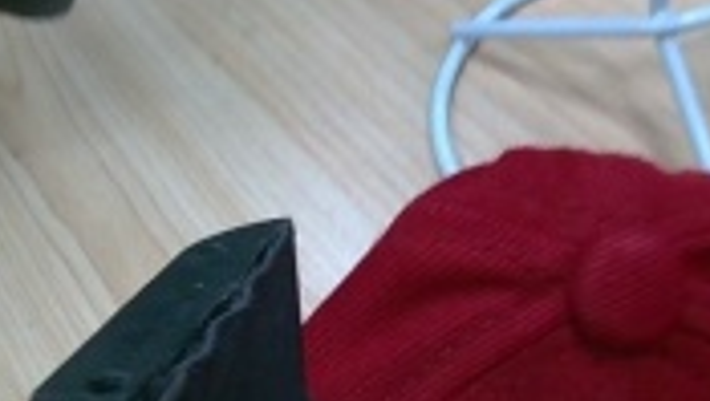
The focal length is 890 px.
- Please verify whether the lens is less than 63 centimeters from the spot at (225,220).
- yes
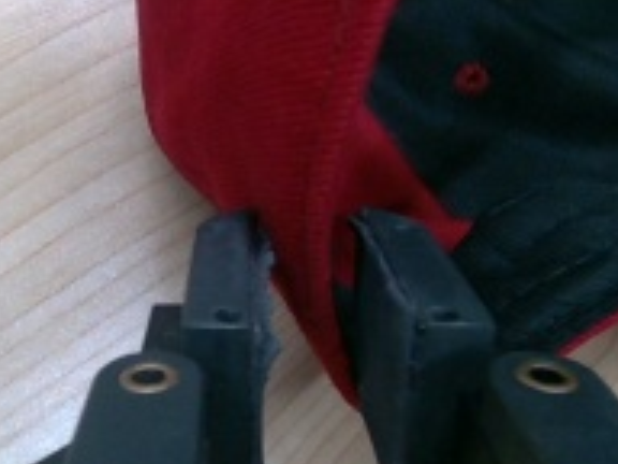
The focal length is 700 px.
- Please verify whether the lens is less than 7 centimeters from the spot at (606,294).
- no
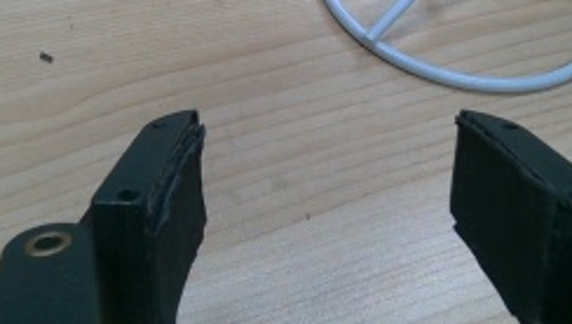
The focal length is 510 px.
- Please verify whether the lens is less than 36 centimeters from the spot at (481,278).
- yes
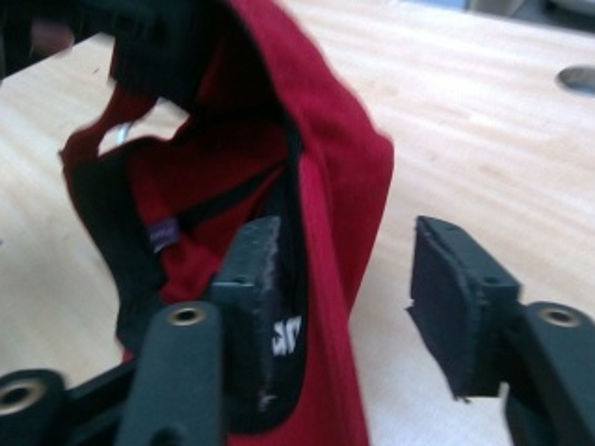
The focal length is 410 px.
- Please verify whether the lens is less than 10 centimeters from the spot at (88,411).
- yes
